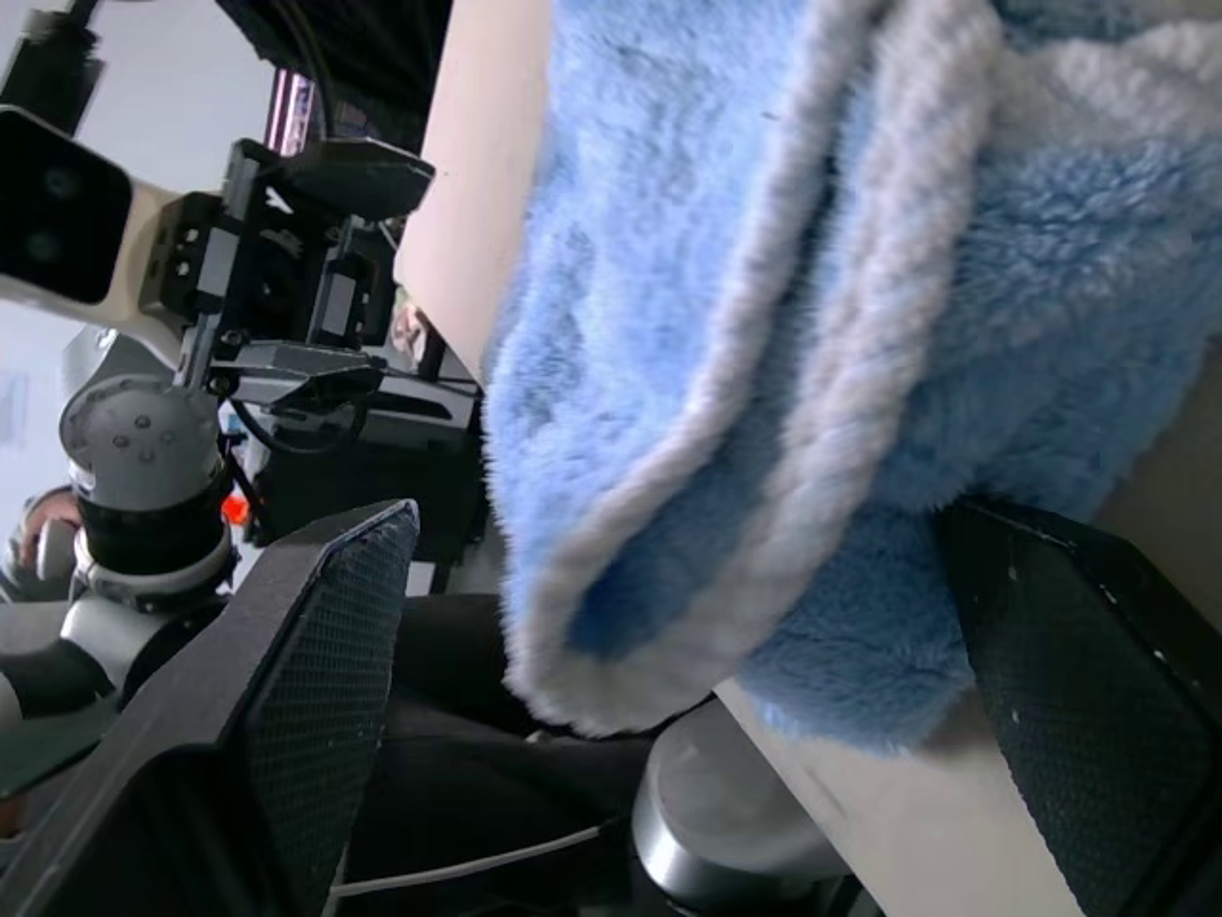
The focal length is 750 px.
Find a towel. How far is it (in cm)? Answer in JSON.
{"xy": [871, 262], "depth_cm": 6.8}
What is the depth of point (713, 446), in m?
0.076
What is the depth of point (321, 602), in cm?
7.0
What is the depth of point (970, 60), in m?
0.065
